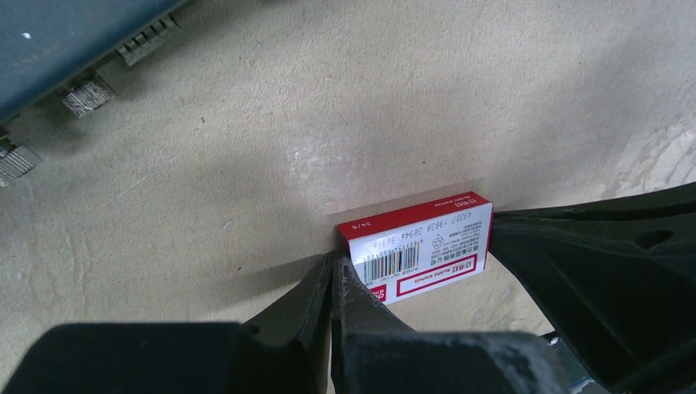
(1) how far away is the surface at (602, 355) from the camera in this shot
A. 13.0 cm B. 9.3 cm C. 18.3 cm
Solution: A
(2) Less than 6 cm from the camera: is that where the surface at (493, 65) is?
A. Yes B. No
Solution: B
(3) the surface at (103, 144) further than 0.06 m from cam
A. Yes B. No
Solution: A
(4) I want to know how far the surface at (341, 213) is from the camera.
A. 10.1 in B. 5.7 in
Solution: B
